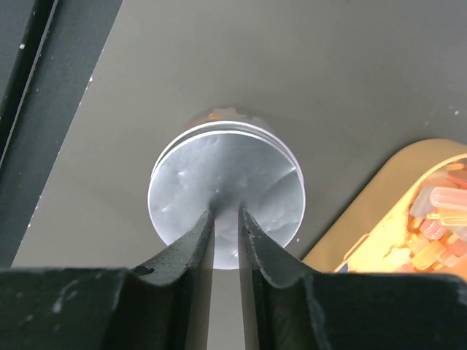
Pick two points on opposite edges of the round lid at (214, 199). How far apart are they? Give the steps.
Actual span ≈ 8.0 cm
Edges: (148, 199), (304, 199)
Span in pixels = 304 - 148 = 156 px
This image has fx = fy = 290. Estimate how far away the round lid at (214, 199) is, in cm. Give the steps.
Depth = focal length * actual span / span in pixels = 290 * 8.0 / 156 = 14.9 cm
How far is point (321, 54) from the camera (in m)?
0.18
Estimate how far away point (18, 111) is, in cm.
19.9
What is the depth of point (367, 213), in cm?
19.9
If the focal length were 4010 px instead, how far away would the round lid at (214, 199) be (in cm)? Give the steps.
Depth = focal length * actual span / span in pixels = 4010 * 8.0 / 156 = 205.6 cm
